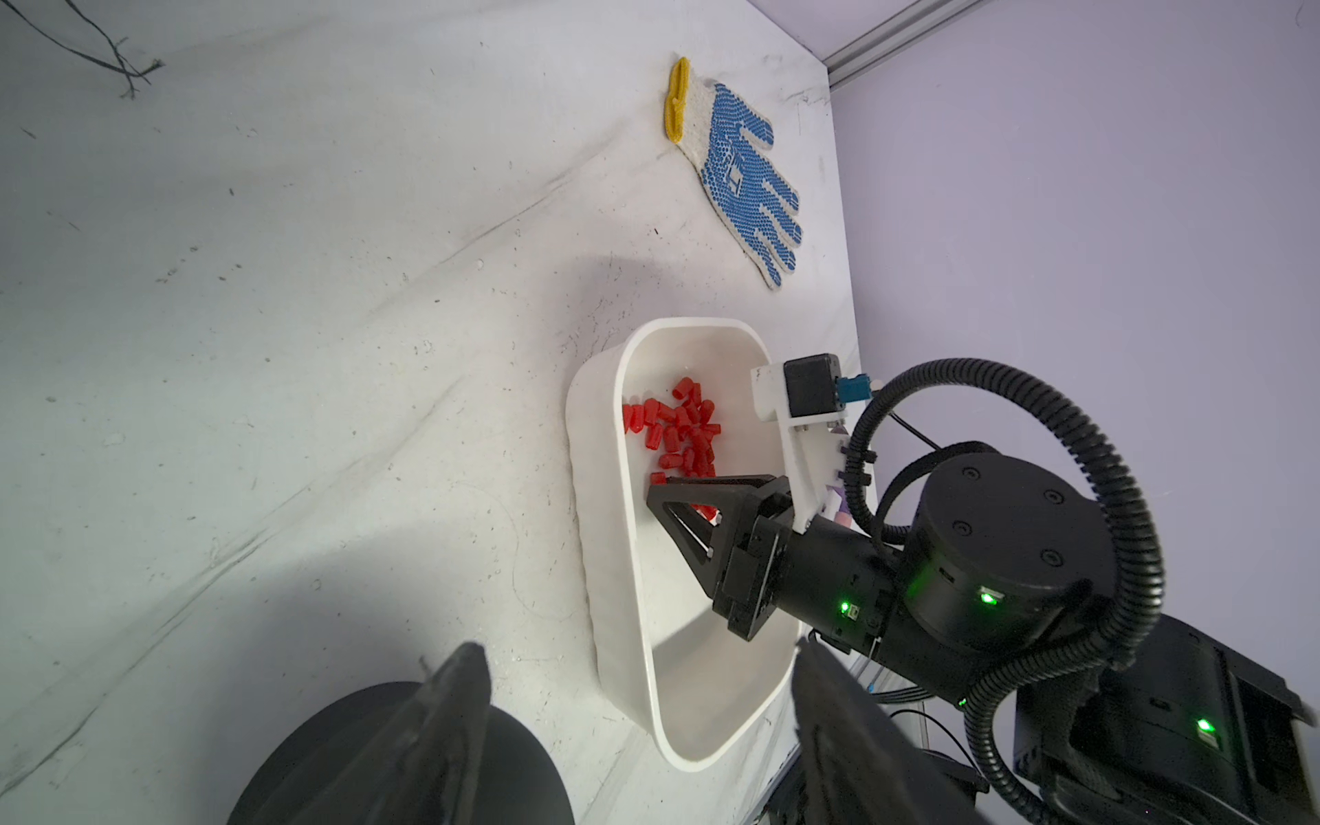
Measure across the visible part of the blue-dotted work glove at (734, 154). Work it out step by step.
Actual size ≈ 21.3 cm
Edges: (676, 63), (795, 248)
Apparent size = sqrt((795 - 676)^2 + (248 - 63)^2) = 220 px
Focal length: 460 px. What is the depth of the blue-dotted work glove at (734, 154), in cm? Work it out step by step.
Depth = focal length * actual size / apparent size = 460 * 21.3 / 220 = 44.5 cm
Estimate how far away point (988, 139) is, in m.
0.562
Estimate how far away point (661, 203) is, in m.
0.371
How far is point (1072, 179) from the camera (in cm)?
51.6
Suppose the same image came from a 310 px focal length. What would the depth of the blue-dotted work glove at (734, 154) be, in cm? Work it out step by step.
Depth = focal length * actual size / apparent size = 310 * 21.3 / 220 = 30.0 cm
